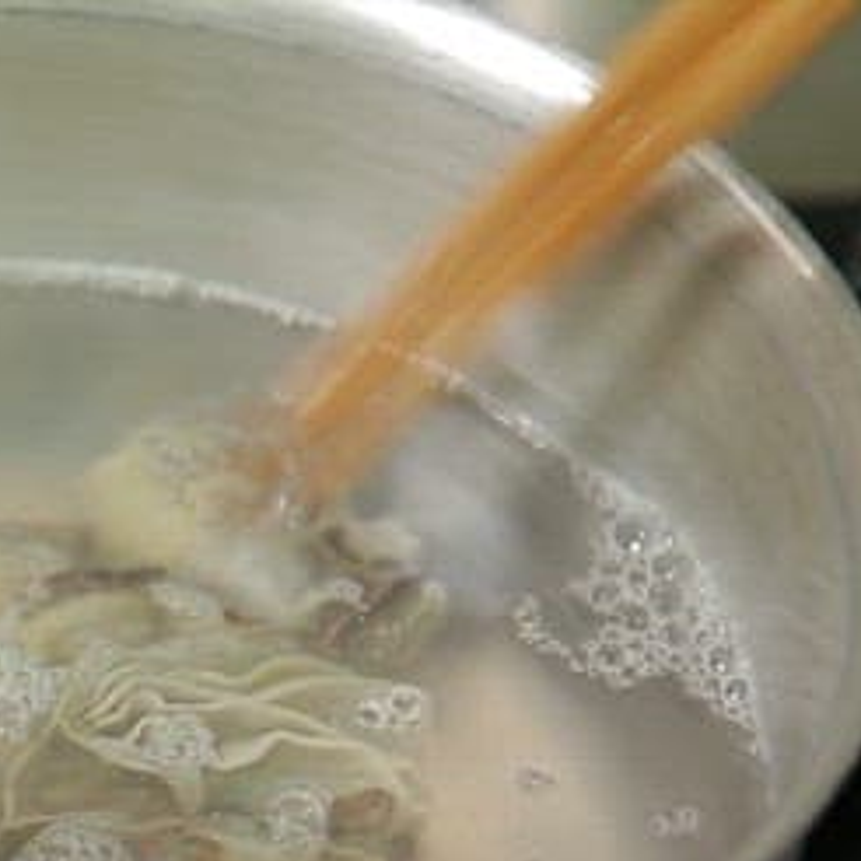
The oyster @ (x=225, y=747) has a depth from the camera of 57.5 cm.
